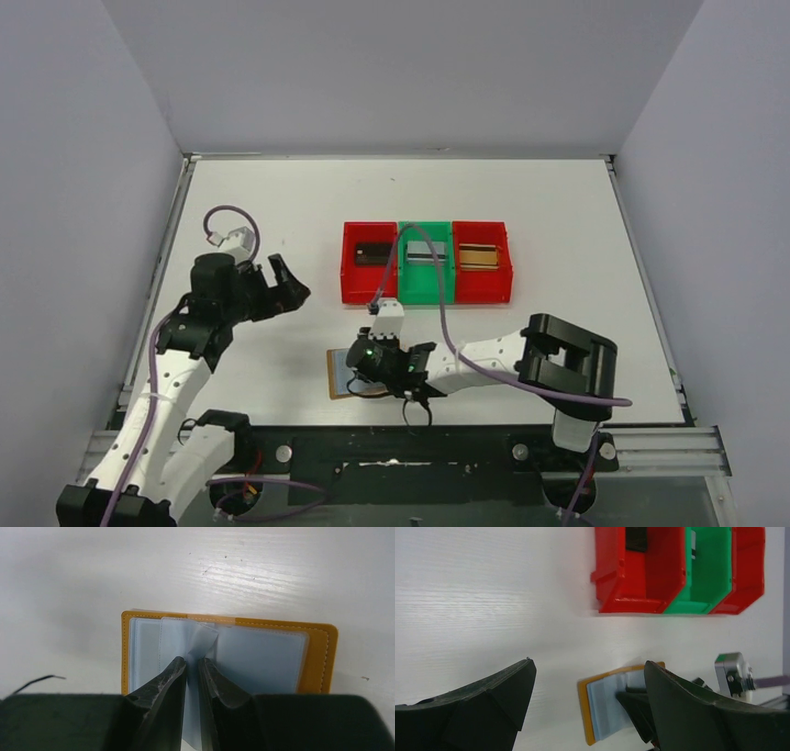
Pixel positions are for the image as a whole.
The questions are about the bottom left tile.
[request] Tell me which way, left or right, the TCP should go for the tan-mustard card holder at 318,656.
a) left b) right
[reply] b
